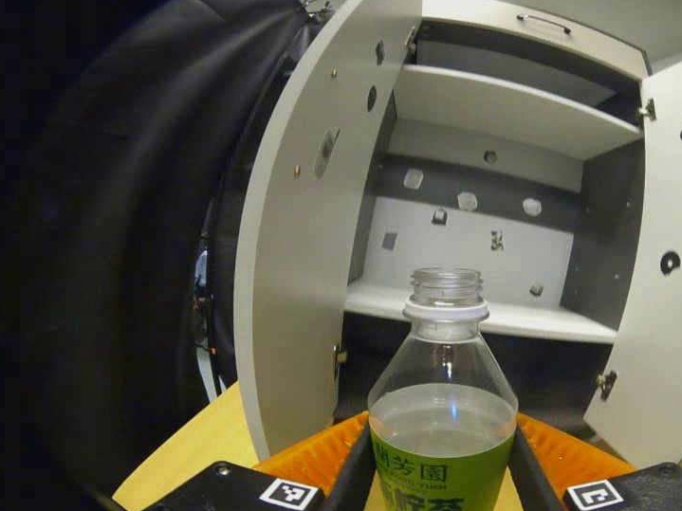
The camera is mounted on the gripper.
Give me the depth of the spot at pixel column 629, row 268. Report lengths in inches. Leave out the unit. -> 13.0
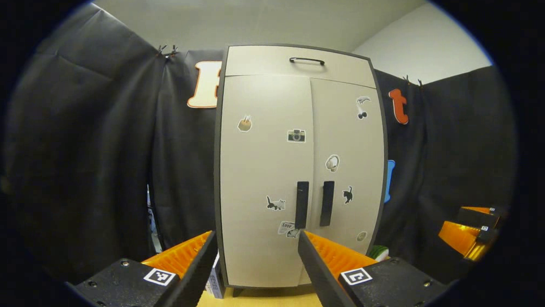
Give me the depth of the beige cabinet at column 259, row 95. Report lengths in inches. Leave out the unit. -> 16.6
